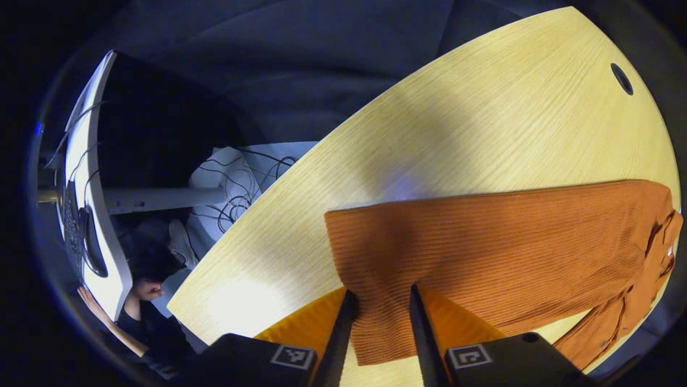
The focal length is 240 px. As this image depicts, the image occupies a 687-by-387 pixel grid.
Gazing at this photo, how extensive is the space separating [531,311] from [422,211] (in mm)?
137

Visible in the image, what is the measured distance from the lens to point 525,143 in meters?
0.117

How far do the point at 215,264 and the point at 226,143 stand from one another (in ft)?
3.009

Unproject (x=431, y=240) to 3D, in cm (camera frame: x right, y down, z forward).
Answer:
(5.0, 3.2, 12.5)

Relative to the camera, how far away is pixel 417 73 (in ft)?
0.406

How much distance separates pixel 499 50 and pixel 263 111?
0.799 meters

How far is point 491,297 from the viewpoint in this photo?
0.119 m

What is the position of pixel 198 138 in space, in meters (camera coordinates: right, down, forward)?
(-0.627, -0.260, 0.819)

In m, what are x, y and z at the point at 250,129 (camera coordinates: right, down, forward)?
(-0.379, -0.285, 0.845)

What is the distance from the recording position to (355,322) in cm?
12.6

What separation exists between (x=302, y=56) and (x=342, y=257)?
1.929ft

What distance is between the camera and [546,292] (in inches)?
4.44

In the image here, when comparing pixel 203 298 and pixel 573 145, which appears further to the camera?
pixel 203 298

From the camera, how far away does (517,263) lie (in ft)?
0.384

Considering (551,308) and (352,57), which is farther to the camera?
(352,57)

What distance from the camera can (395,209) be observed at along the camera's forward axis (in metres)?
0.128

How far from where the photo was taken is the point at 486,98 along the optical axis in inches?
4.69

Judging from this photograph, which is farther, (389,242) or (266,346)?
(389,242)

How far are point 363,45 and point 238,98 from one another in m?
0.485

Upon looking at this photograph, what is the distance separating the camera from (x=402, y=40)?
1.391 feet

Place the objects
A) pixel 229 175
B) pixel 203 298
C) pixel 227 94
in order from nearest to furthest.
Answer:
1. pixel 203 298
2. pixel 227 94
3. pixel 229 175

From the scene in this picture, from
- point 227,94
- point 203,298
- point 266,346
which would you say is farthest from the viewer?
point 227,94
